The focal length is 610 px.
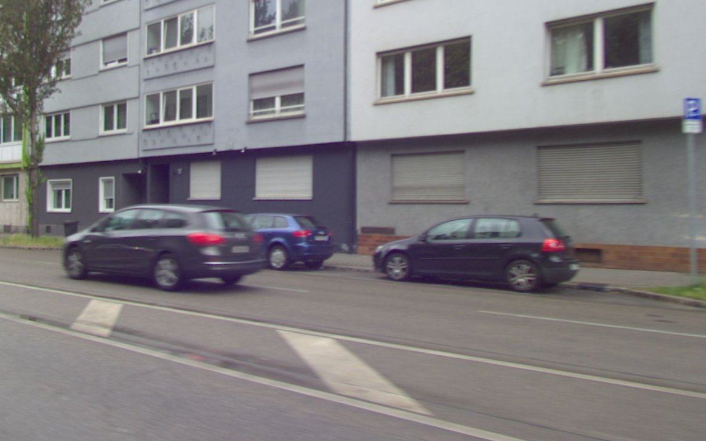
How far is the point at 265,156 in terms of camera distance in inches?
844

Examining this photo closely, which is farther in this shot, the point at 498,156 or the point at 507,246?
the point at 498,156

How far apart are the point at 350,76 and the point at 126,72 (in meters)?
11.4

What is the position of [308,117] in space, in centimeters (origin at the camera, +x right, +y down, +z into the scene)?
(-147, -331, 1986)

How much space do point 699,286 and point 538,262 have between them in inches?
101

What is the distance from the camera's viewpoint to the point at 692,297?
36.8ft

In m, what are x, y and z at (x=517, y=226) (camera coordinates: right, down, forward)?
(3.06, 0.10, 12.30)

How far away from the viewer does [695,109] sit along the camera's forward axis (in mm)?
14542

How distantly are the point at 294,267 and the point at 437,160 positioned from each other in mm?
9507

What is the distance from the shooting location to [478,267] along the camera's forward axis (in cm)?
1256

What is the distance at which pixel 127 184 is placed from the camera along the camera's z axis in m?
25.7

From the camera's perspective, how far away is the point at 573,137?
1619 cm

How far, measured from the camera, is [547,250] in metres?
12.0

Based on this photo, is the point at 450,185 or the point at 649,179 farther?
the point at 450,185

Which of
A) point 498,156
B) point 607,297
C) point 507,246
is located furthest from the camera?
point 498,156

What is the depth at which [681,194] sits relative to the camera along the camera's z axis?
15.1 metres

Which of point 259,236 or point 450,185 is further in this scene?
point 450,185

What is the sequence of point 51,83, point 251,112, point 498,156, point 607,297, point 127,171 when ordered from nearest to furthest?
point 607,297
point 498,156
point 251,112
point 127,171
point 51,83

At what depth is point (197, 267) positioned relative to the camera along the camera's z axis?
9.49m

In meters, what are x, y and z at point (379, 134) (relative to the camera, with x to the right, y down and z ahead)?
(0.75, -2.51, 18.56)

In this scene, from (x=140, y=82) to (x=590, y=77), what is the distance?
671 inches

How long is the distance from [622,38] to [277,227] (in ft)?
48.3

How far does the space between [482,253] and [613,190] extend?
17.1 feet
